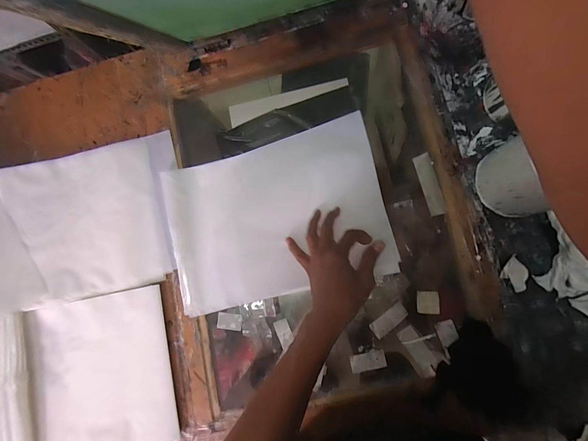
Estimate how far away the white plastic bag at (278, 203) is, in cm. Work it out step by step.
Edge pixels: (171, 236), (380, 191)
Actual span ≈ 34.1 cm
Span in the image = sqrt((380 - 171)^2 + (236 - 191)^2) = 214 px
Focal length ≈ 310 px
Depth = focal length * actual span / span in the image = 310 * 34.1 / 214 = 49.4 cm
